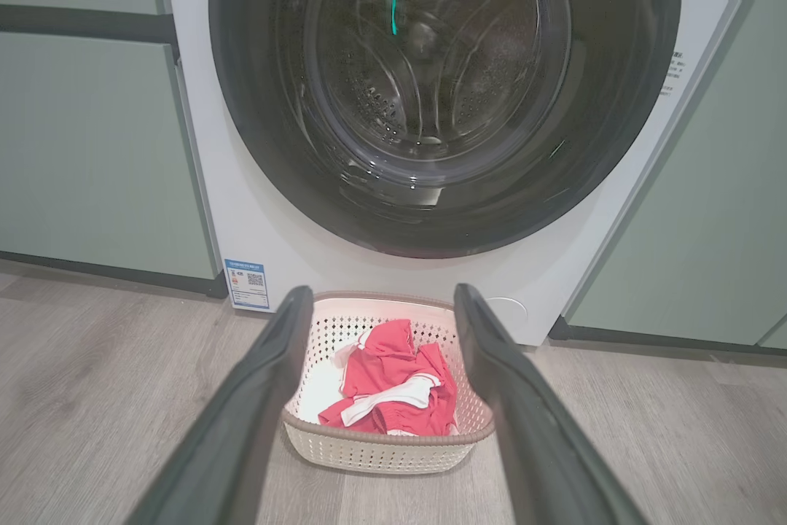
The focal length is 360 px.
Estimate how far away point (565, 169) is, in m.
0.452
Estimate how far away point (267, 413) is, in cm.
7.3
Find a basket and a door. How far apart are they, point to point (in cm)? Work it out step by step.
Basket: at (380, 456), depth: about 45.8 cm
Door: at (627, 110), depth: about 40.3 cm
Difference in the image plane: about 51.4 cm
Depth difference = 45.8 - 40.3 = 5.5 cm
Total distance = sqrt(difference in the image plane^2 + depth difference^2) = sqrt(51.4^2 + 5.5^2) = 51.7 cm
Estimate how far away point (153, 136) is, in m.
0.511
